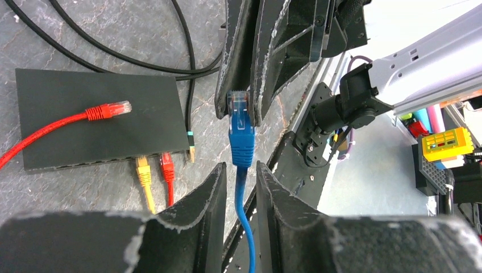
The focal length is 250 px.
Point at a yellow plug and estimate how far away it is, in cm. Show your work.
Location: (141, 160)
Edge pixels: (141, 156), (148, 207)
Apparent size = √((148 - 141)² + (207 - 156)²) = 51 px
Physical size ≈ 5.8 cm
Distance from the camera = focal length × physical size / apparent size = 250 × 5.8 / 51 = 28.4 cm
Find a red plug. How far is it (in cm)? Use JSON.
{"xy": [166, 159], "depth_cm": 29.7}
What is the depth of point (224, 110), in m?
0.119
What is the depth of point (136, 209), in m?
0.278
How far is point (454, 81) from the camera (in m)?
0.570
